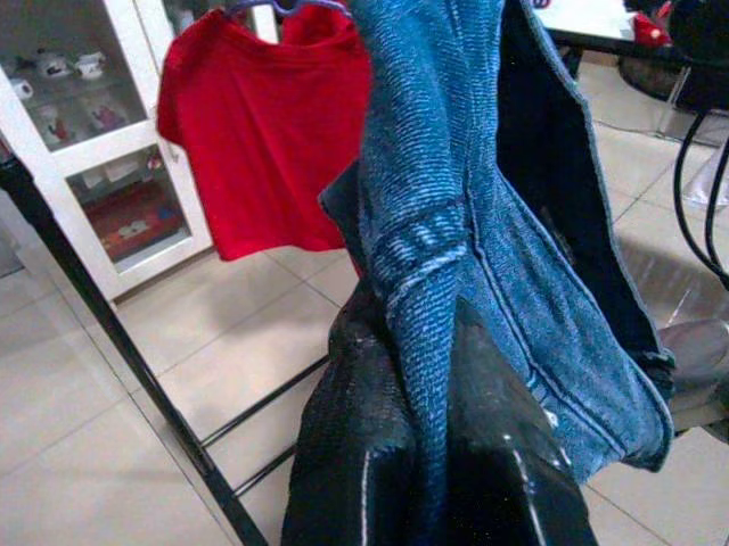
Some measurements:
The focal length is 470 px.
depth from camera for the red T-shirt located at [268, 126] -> I'd say 28.0 in.
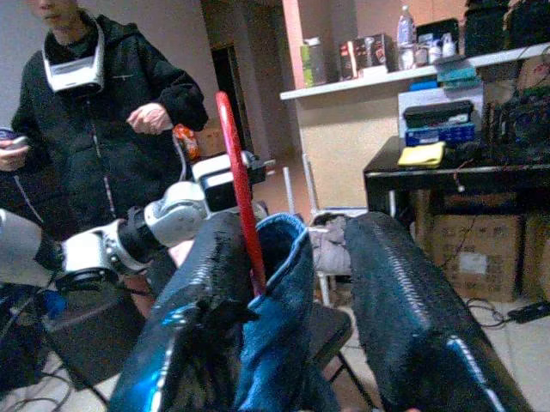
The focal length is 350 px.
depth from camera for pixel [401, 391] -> I'd say 2.5 in.
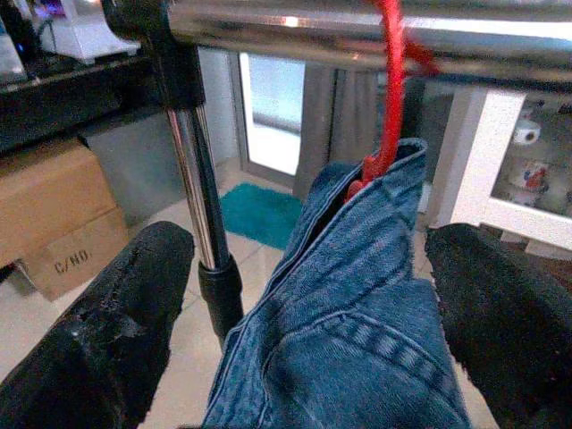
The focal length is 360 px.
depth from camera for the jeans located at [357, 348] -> I'd say 5.3 in.
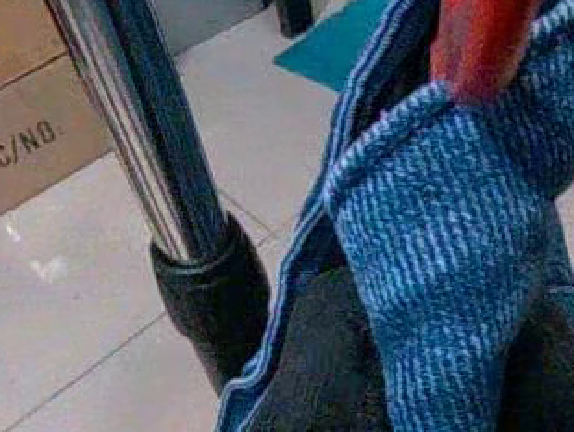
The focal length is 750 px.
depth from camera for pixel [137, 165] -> I'd say 7.0 in.
